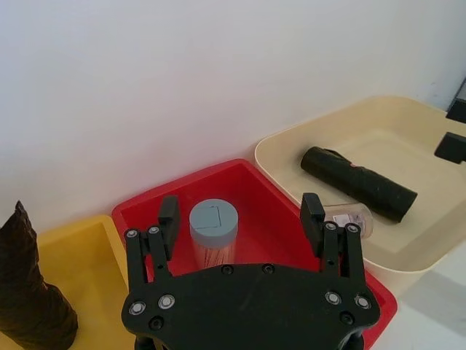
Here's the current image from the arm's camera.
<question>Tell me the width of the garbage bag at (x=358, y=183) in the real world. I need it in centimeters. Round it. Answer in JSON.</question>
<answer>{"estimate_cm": 5}</answer>
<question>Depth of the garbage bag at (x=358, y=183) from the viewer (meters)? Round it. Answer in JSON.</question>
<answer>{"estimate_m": 0.41}</answer>
